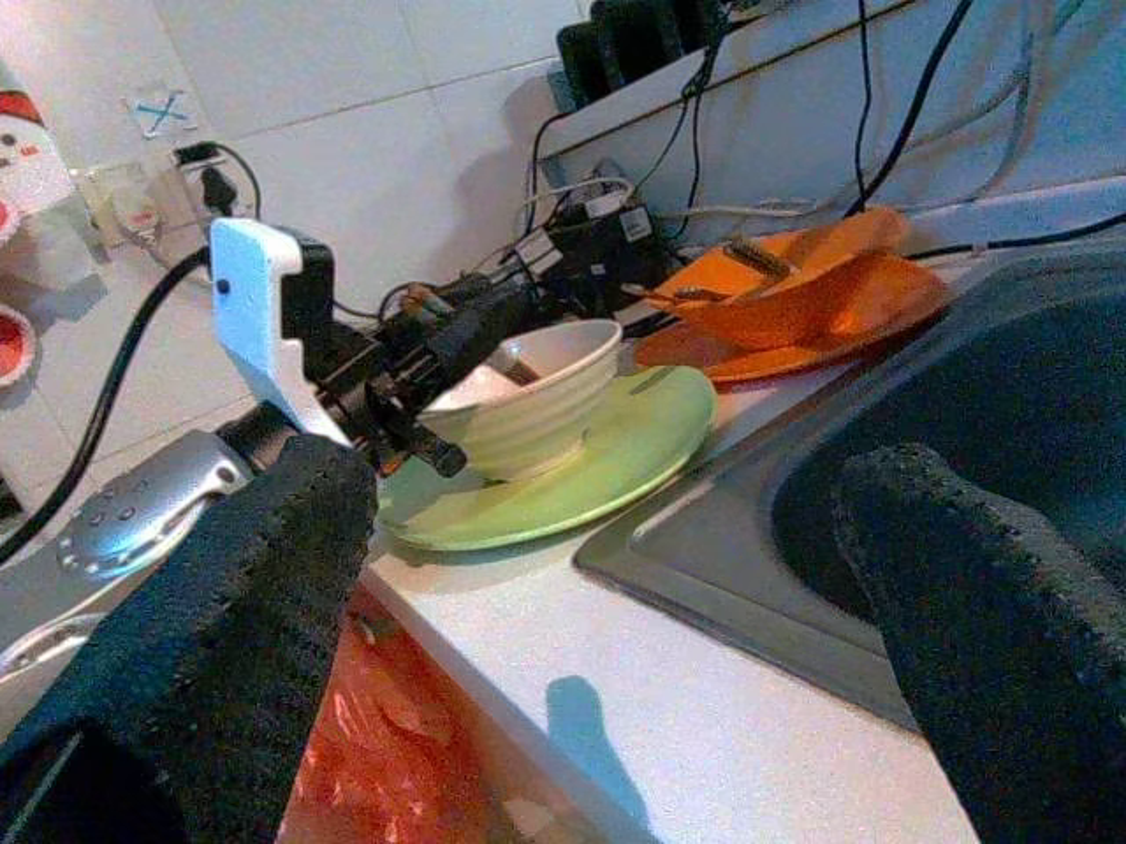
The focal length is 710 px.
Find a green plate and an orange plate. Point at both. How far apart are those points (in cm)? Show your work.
Green plate: at (655, 417), depth ≈ 43.3 cm
Orange plate: at (892, 298), depth ≈ 49.1 cm
Offset in the image plane ≈ 19.3 cm
Depth offset = 49.1 − 43.3 = 5.8 cm
Total distance = √(offset in the image plane² + depth offset²) = √(19.3² + 5.8²) = 20.2 cm
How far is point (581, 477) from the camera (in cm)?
39.7
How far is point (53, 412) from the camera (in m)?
0.75
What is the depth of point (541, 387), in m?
0.38
